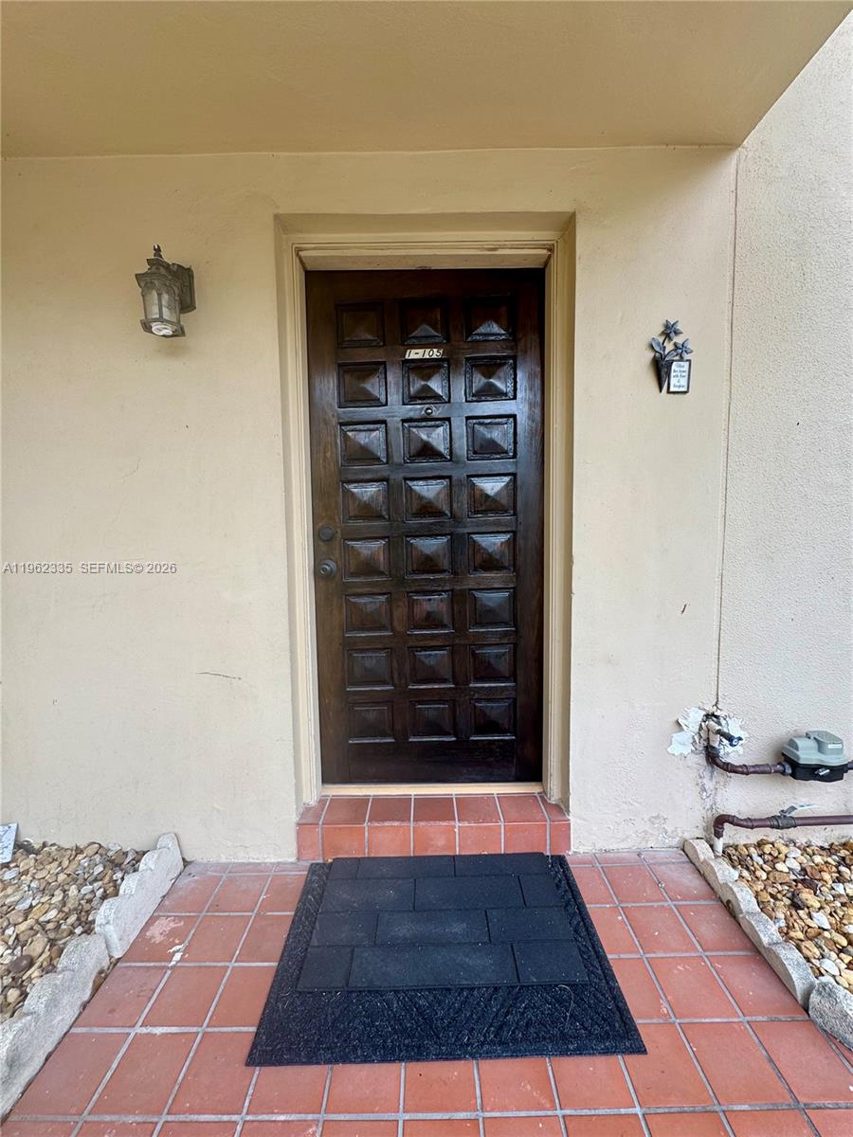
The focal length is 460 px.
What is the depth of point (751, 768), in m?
1.581
